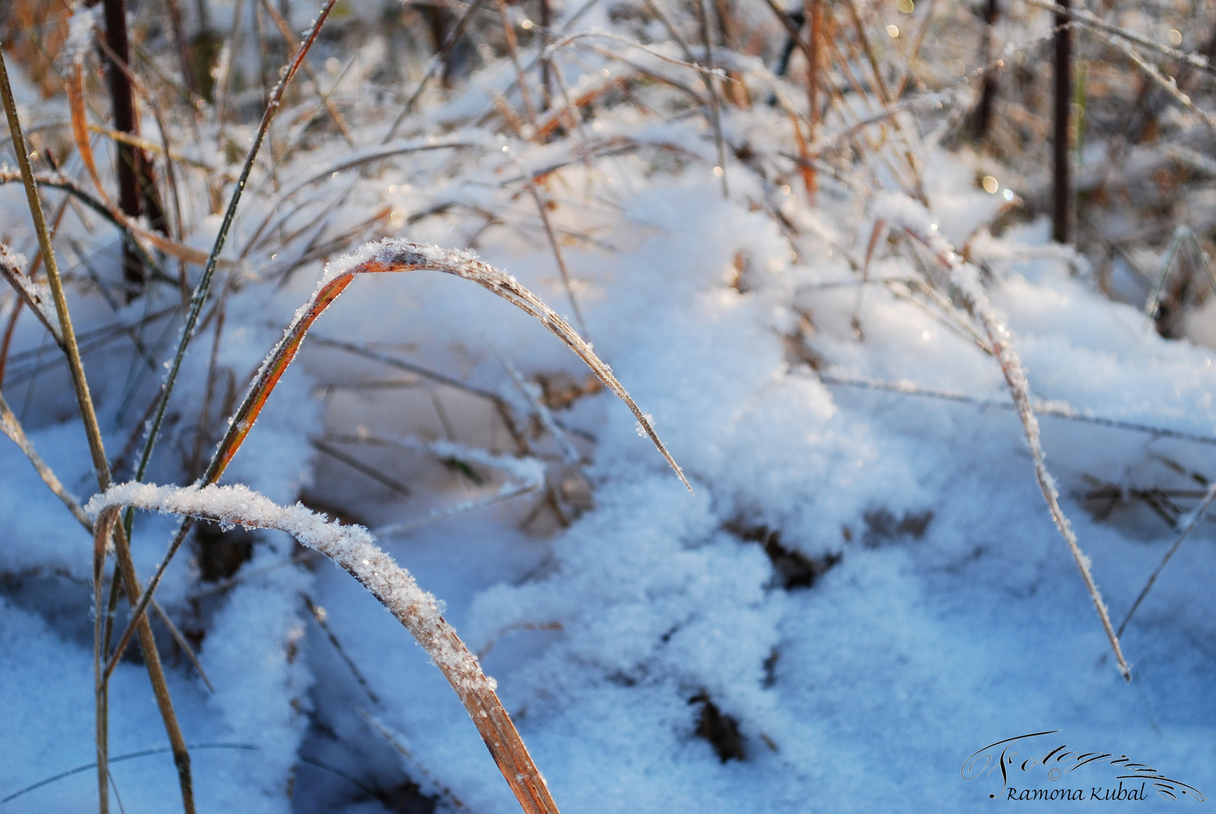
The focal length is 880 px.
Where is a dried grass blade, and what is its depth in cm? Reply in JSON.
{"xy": [323, 297], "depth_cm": 25.9}
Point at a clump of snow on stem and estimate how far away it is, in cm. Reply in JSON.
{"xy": [323, 541], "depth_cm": 24.8}
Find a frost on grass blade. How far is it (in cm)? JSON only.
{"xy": [1013, 379], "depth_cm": 33.5}
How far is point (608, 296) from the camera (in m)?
0.479
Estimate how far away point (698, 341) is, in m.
0.443
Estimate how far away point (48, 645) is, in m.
0.355
